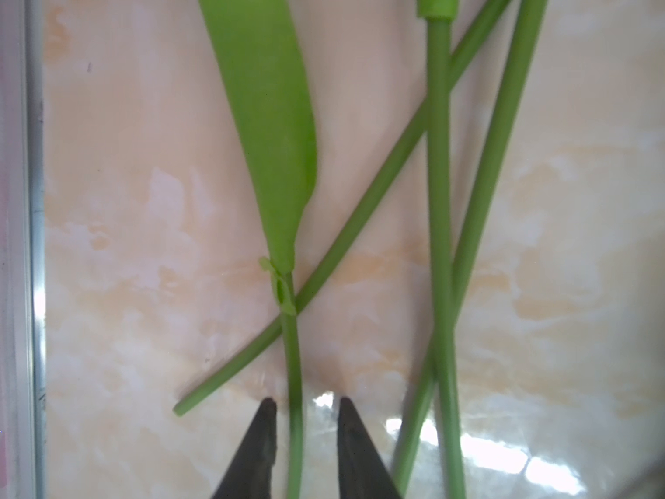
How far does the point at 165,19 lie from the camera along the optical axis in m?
0.077

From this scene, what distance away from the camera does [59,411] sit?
112 millimetres

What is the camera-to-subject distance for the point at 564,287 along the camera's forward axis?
0.272 feet

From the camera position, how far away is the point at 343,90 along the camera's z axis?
7.7 centimetres

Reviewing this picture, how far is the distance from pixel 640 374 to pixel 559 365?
0.018 meters

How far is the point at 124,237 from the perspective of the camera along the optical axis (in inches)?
3.64

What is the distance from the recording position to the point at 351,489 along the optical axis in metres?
0.070

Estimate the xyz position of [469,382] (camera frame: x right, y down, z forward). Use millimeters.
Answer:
(40, 37, 91)

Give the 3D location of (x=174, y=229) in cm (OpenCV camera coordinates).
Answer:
(-5.1, -0.6, 9.0)

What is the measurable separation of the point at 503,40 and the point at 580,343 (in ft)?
0.246

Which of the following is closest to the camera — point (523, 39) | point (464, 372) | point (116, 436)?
point (523, 39)

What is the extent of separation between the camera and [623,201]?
77 millimetres

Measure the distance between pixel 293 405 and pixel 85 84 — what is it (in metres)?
0.116

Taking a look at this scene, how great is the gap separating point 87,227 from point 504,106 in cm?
12.8

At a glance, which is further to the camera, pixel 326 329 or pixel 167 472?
pixel 167 472

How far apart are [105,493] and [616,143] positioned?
0.210 m

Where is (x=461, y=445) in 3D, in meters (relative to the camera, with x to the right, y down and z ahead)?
(0.039, 0.057, 0.096)

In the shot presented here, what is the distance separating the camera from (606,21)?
7.0 centimetres

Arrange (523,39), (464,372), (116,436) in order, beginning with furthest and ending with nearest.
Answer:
(116,436) > (464,372) > (523,39)

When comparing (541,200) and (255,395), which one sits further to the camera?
(255,395)

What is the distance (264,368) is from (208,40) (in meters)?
0.094

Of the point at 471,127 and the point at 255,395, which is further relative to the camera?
the point at 255,395

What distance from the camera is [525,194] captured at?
79 millimetres
